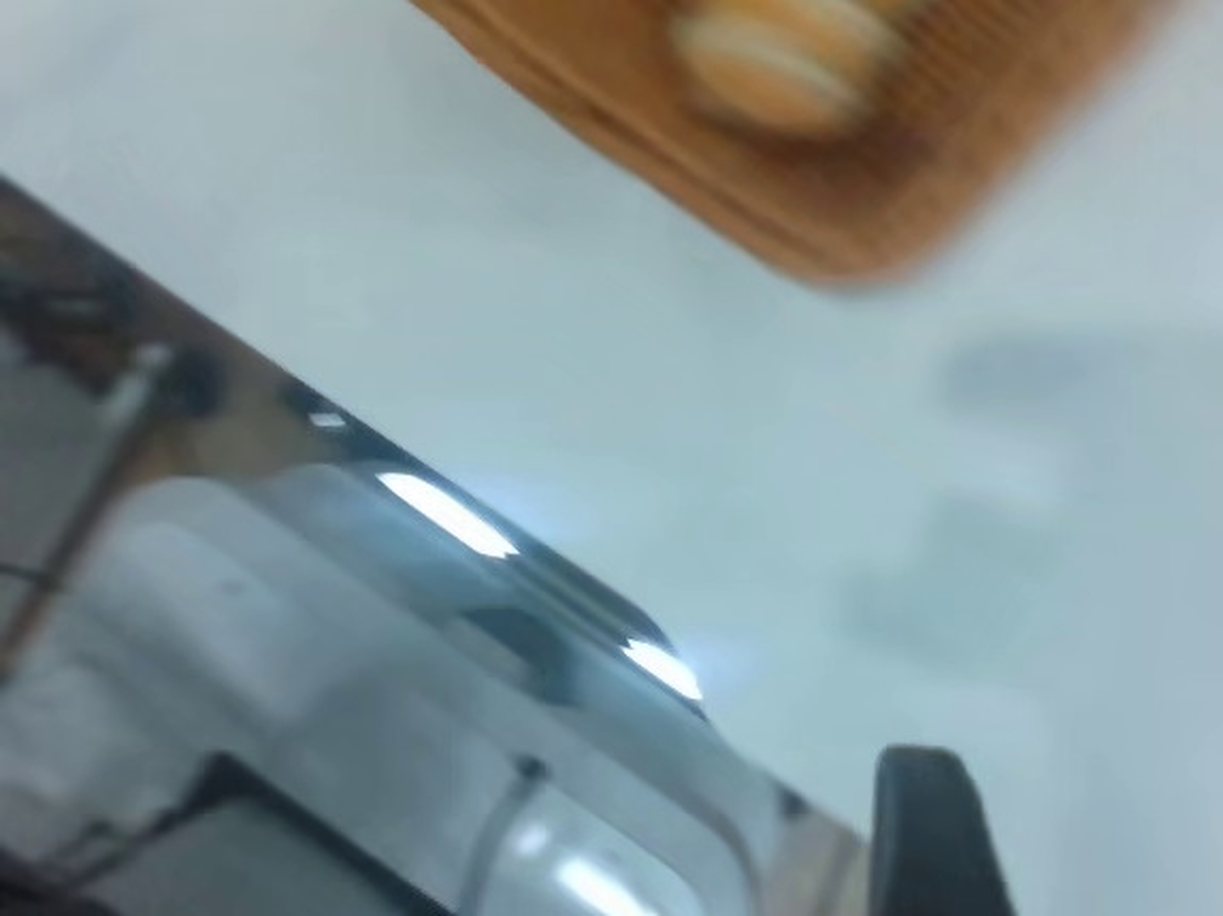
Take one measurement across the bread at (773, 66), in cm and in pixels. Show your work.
Real size ≈ 6.2 cm
Edges: (682, 66), (889, 66)
Size in pixels = 889 - 682 = 207 px
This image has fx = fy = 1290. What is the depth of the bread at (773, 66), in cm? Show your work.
Depth = focal length × real size / size in pixels = 1290 × 6.2 / 207 = 38.6 cm
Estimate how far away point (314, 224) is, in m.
0.46
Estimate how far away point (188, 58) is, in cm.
46.2
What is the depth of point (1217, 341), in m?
0.41
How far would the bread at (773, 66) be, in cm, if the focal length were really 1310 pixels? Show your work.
Depth = focal length × real size / size in pixels = 1310 × 6.2 / 207 = 39.2 cm
